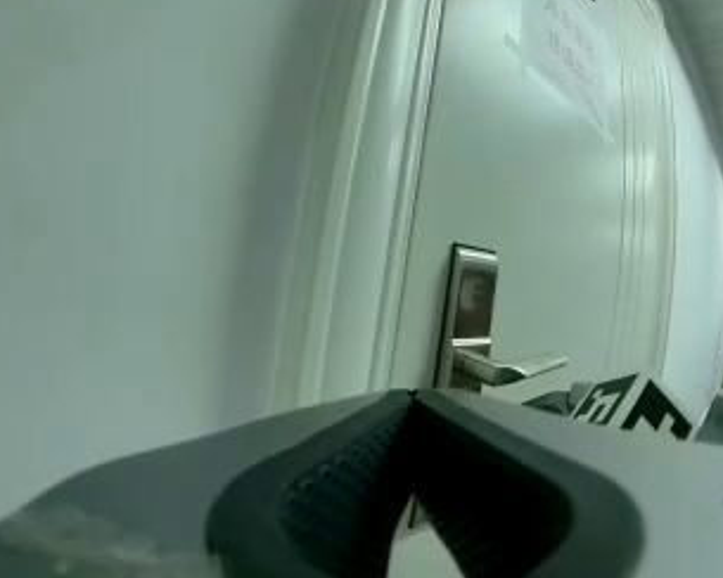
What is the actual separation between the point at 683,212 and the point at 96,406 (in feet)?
5.15

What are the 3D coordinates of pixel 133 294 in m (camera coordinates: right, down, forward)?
(-0.150, 0.009, 0.222)

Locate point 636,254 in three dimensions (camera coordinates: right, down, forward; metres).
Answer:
(0.627, -0.052, 0.688)

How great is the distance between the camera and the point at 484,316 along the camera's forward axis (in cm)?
40.0

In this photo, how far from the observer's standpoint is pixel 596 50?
51.6cm

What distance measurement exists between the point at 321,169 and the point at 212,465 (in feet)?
0.75

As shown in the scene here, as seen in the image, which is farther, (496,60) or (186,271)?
(496,60)

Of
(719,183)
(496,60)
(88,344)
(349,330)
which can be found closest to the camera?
(88,344)

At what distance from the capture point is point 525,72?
40.2 cm

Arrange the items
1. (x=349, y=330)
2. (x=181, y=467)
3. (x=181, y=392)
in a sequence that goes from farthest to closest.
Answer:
(x=349, y=330) > (x=181, y=392) > (x=181, y=467)

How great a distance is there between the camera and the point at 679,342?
108.6cm

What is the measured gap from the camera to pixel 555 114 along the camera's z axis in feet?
1.49

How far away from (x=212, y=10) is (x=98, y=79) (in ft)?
0.32

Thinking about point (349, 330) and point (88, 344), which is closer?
point (88, 344)

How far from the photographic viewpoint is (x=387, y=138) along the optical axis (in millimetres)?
295

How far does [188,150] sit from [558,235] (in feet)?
1.62

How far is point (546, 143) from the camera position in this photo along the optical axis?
1.465 ft

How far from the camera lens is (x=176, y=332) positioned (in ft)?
0.79

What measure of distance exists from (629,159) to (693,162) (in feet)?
3.19

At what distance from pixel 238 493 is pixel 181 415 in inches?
8.84

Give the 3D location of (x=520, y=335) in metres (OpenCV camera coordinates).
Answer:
(0.212, 0.069, 0.465)

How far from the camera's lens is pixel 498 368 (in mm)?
365

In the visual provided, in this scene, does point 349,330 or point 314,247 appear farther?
point 349,330
